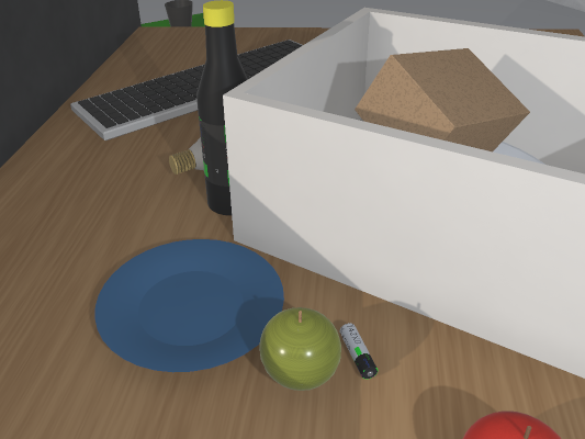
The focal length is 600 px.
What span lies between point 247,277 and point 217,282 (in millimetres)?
30

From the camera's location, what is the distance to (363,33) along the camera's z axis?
0.740 meters

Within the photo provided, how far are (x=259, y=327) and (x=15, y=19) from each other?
0.571 metres

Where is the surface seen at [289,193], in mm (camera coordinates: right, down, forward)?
(-3, -24, 564)

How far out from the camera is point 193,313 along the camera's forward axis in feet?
1.802

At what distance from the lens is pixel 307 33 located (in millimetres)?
1182

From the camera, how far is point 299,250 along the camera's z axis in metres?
0.598

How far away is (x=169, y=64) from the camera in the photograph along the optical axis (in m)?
1.064

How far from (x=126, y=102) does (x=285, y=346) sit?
57.6 cm

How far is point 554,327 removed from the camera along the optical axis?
0.490 m

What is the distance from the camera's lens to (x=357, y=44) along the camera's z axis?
2.403 ft

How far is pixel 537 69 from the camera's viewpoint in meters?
0.674

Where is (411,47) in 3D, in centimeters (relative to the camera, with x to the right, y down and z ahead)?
(14.3, -20.9, 73.4)

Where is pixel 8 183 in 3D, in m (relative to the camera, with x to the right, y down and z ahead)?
(-0.365, -0.045, 0.739)

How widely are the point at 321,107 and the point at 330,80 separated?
0.033 metres

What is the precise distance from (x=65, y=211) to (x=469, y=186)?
46.2 cm

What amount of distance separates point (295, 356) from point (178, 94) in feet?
1.895

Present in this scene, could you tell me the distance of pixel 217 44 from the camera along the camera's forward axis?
577 mm
